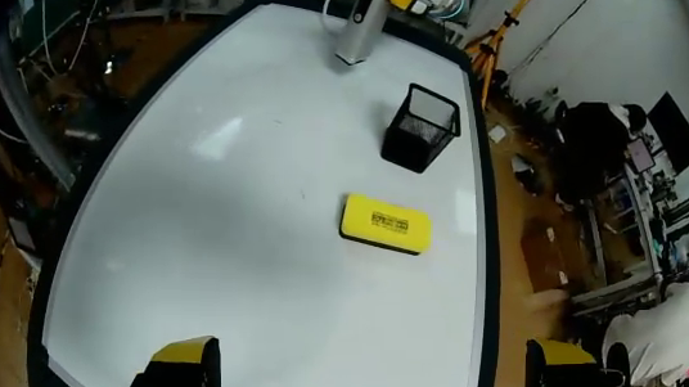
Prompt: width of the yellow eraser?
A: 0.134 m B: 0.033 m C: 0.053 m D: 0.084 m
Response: C

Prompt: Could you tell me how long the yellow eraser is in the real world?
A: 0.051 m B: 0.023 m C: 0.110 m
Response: C

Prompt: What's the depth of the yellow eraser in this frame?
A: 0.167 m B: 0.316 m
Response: B

